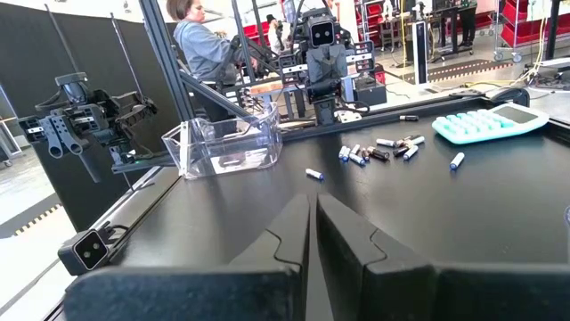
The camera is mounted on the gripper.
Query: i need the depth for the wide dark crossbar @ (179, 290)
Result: 34 millimeters
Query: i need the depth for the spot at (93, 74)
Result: 2561 millimeters
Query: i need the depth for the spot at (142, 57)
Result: 3251 millimeters
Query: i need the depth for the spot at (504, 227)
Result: 315 millimeters
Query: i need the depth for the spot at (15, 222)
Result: 3053 millimeters
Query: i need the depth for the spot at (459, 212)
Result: 354 millimeters
